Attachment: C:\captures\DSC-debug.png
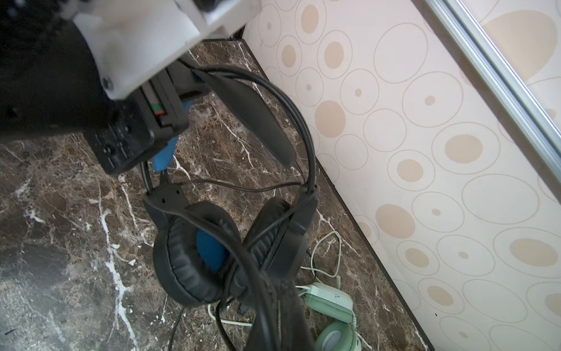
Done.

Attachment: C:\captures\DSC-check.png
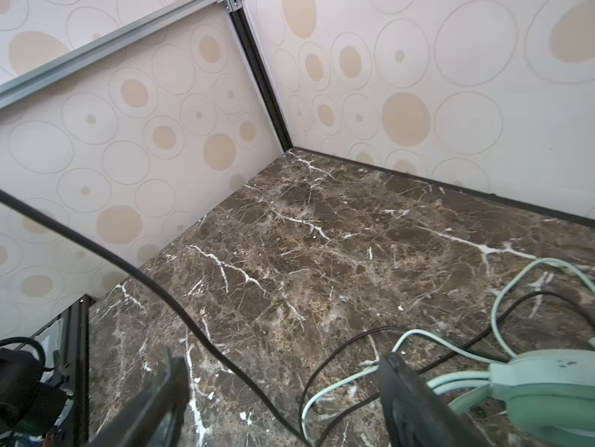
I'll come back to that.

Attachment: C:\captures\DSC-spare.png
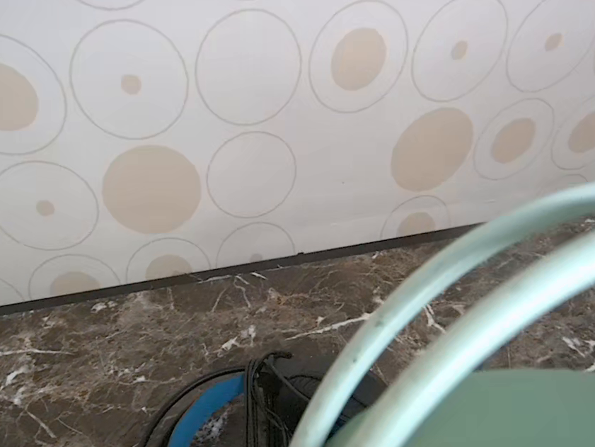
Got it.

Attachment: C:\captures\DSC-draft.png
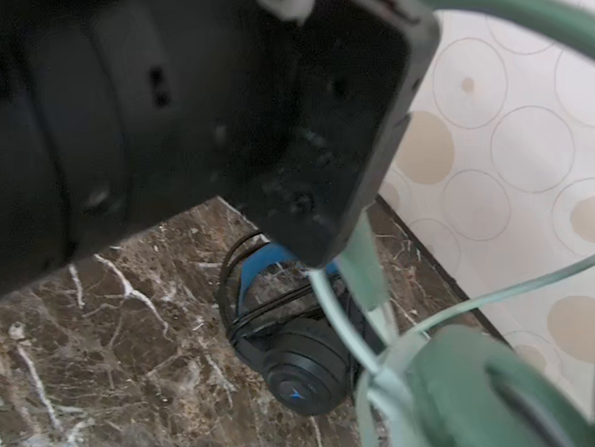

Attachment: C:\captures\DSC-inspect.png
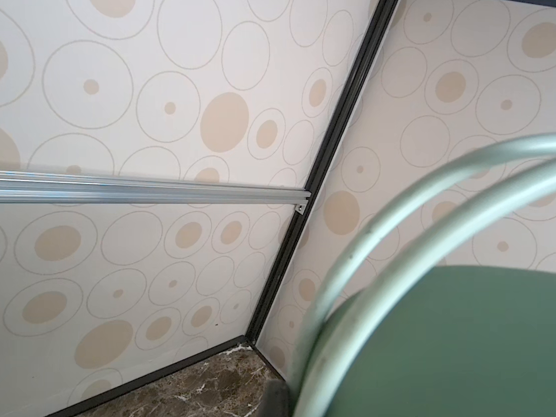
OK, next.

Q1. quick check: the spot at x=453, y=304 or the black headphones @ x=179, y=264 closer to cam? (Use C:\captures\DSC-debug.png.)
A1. the black headphones @ x=179, y=264

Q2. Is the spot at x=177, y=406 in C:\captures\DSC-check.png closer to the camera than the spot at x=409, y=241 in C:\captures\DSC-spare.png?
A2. yes

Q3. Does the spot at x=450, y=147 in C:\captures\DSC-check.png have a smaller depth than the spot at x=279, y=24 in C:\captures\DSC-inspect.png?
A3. yes

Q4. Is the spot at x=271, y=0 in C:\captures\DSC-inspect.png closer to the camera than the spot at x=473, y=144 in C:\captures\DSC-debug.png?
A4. no

